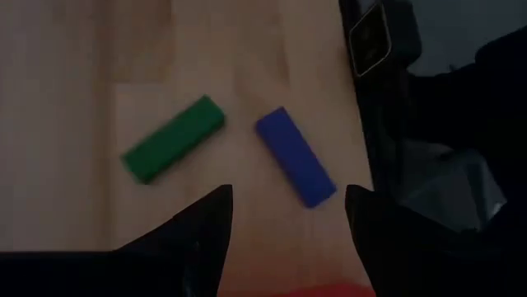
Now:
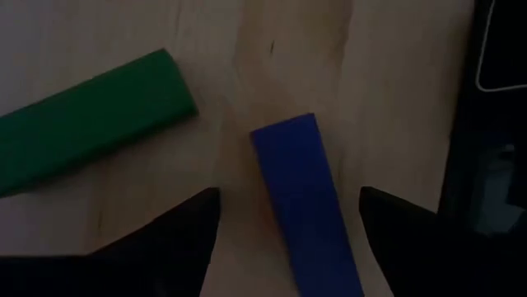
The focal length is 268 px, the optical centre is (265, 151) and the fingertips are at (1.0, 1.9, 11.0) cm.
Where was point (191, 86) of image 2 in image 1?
[221, 108]
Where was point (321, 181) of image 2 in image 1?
[295, 136]
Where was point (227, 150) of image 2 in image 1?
[243, 137]
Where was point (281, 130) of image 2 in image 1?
[268, 116]
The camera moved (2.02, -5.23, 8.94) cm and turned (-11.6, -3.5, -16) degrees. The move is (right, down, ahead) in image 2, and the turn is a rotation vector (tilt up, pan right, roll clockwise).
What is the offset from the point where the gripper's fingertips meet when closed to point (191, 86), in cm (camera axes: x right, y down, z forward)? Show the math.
Same point in image 1: (221, 108)
Lens distortion: small
Corrected for the turn = (221, 108) rotated by (11.6, 3.5, 16) degrees = (257, 42)
Disparity in x = 257 - 191 = 66 px
Pixels from centre = 257 - 265 = -8 px
Depth = (focal length × move right - pixels from centre × move ahead) / disparity = (268 × 2.02 - (-8) × 8.94) / 66 = (541.36 - (-71.52)) / 66 = 612.88 / 66 = 9.3 cm
Right of the camera = (x - centre x) × depth / focal length = (191 - 265) × 9.3 / 268 = -2.6 cm
Down from the camera = (y - centre y) × depth / focal length = (86 - 151) × 9.3 / 268 = -2.3 cm
Offset = (right, down, depth) - fingertips = (-2.6, -2.3, 9.3) - (1.0, 1.9, 11.0) = (-3.6, -4.2, -1.7) cm
Is that point where the fingertips would close? no
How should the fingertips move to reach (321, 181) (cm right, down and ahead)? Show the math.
Same point in image 1: (295, 136)
Lens distortion: small
Corrected for the turn = (295, 136) rotated by (11.6, 3.5, 16) degrees = (324, 92)
Disparity in y = 92 - 181 = -89 px
Pixels from centre = 92 - 151 = -59 px
Depth = (focal length × move down - pixels from centre × move ahead) / disparity = (268 × (-5.23) - (-59) × 8.94) / (-89) = (-1401.64 - (-527.46)) / (-89) = -874.18 / (-89) = 9.8 cm
Right of the camera = (x - centre x) × depth / focal length = (321 - 265) × 9.8 / 268 = 2.0 cm
Down from the camera = (y - centre y) × depth / focal length = (181 - 151) × 9.8 / 268 = 1.1 cm
Offset = (right, down, depth) - fingertips = (2.0, 1.1, 9.8) - (1.0, 1.9, 11.0) = (1.0, -0.8, -1.2) cm
Is that point where the fingertips would close? maybe
